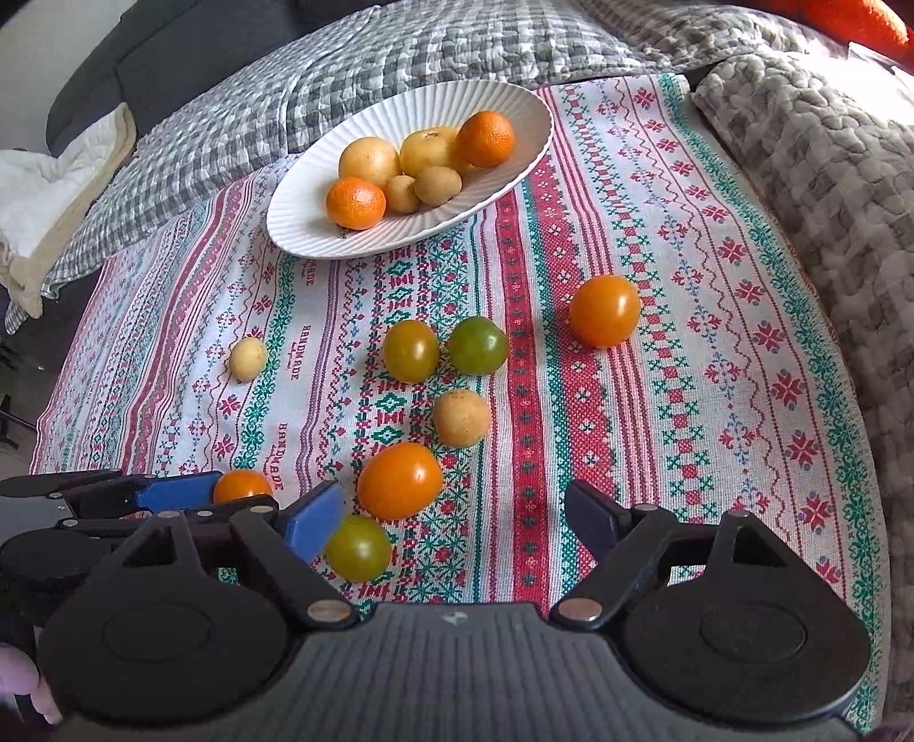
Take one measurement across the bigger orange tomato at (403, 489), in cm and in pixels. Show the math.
Real span ≈ 3.0 cm
Edges: (377, 453), (419, 511)
Span in the image = √((419 − 377)² + (511 − 453)²) = 72 px
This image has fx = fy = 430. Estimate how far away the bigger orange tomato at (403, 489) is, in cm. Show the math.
Distance from the camera = focal length × real span ÷ span in the image = 430 × 3.0 ÷ 72 = 17.9 cm
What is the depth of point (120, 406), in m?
0.298
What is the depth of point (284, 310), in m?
0.280
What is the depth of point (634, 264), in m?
0.205
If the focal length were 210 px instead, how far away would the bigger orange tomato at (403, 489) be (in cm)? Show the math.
Distance from the camera = focal length × real span ÷ span in the image = 210 × 3.0 ÷ 72 = 8.8 cm
